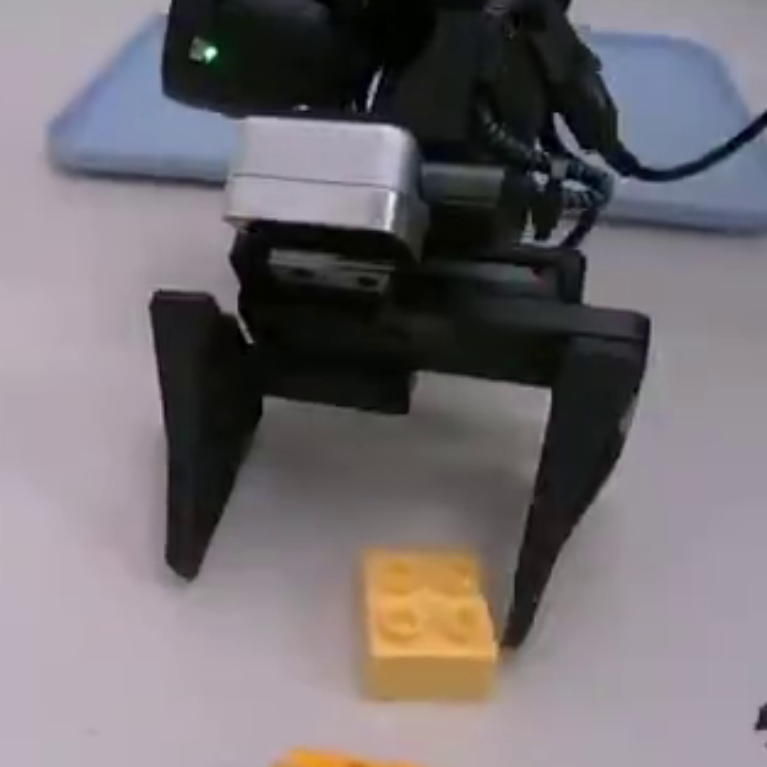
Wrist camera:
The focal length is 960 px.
What's the actual width across the block seen at (432, 648)?
a. 0.021 m b. 0.033 m
b.
